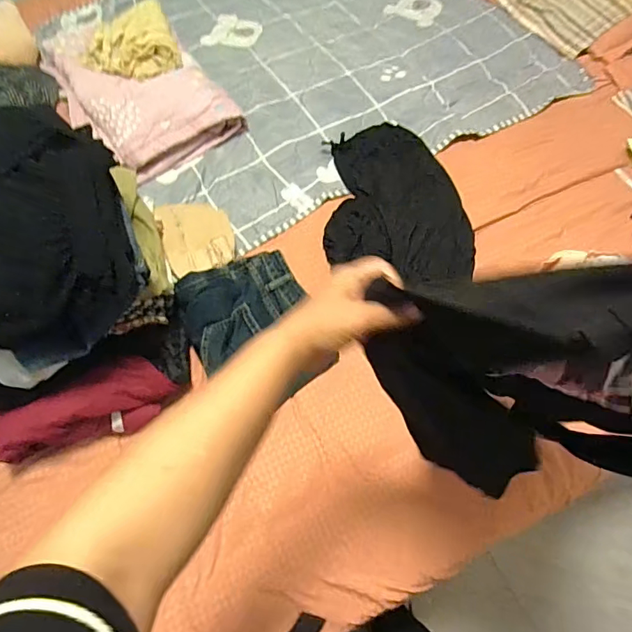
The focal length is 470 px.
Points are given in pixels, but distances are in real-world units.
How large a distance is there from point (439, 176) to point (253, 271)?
515 millimetres

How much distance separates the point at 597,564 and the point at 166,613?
108.5 centimetres

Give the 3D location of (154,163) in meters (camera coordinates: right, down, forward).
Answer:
(-0.357, -0.337, 1.038)

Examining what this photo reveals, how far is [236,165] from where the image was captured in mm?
1105

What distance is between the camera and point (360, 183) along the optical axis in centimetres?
109.3

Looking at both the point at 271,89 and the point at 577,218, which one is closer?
the point at 577,218

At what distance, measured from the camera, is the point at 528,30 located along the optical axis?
1374 mm

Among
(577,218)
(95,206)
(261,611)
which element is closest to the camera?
(95,206)

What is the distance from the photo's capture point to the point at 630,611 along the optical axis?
1.150 m

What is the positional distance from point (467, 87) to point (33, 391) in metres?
1.235

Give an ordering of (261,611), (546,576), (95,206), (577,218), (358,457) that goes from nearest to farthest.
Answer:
(95,206) < (261,611) < (358,457) < (577,218) < (546,576)

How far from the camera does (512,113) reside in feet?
3.976

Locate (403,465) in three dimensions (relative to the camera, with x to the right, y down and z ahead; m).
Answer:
(0.152, 0.261, 0.817)

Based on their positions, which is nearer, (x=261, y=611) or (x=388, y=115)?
(x=261, y=611)

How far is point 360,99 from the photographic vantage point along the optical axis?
1.223 metres

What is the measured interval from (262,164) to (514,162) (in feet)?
2.001

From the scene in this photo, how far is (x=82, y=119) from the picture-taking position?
3.442ft

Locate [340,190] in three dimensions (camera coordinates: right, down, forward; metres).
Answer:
(0.054, -0.283, 1.060)

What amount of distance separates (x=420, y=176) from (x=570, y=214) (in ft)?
1.152

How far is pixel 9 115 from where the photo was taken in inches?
25.67

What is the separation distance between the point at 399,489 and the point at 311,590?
213 millimetres

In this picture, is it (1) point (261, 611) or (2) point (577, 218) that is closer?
(1) point (261, 611)

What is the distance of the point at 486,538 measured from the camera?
780 millimetres
